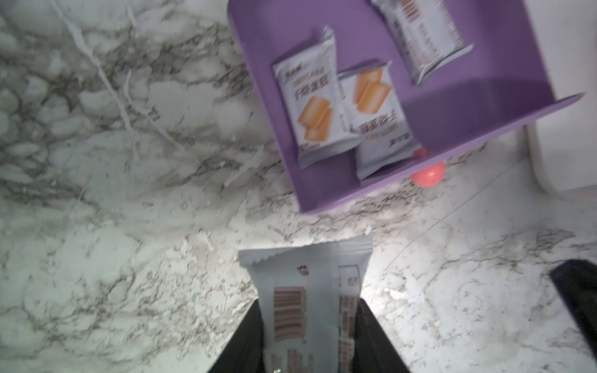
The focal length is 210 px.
I'd like to know the distance between the spot at pixel (379, 113) and the spot at pixel (269, 234). Give it in cm. about 13 cm
Work out how far the spot at pixel (90, 168) is from the camera's viewpoint. Give it in cm. about 18 cm
How far is the spot at pixel (379, 113) from me, looking through this camera? Give it in cm. about 16 cm
what depth is the spot at pixel (268, 307) at
Give it in cm. about 7 cm
What distance is there between the spot at pixel (458, 21) and the spot at pixel (268, 307)? Give it in cm. about 26 cm
